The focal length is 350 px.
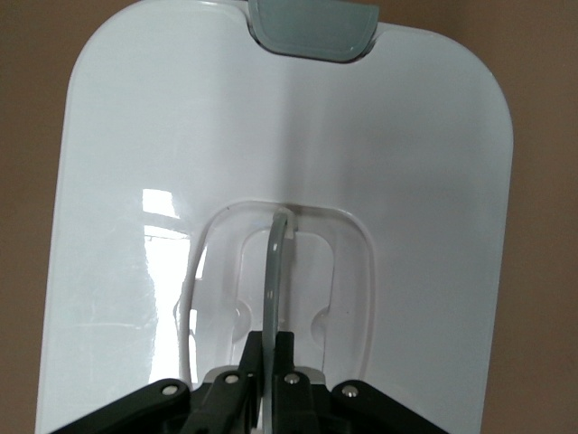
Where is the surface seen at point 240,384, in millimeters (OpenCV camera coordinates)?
(-17, 54, 115)

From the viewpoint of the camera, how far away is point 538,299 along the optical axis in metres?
0.352

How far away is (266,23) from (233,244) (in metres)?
0.134

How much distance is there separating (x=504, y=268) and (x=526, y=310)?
1.94 inches

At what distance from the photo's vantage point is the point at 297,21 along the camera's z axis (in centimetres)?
20.8

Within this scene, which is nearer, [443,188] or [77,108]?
[77,108]

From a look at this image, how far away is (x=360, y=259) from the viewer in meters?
0.224

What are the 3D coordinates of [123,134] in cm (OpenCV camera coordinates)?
(-10.1, -5.2, 20.9)

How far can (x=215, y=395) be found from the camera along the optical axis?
0.354 feet

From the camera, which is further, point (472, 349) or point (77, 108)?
point (472, 349)

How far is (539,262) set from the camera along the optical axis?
1.153 feet

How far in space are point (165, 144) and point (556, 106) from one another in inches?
14.72

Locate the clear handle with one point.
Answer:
[275, 271]

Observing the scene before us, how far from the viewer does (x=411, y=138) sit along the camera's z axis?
0.738 ft

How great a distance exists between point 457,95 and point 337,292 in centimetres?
14.9

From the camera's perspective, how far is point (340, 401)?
4.19 inches

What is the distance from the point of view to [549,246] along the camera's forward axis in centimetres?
35.2
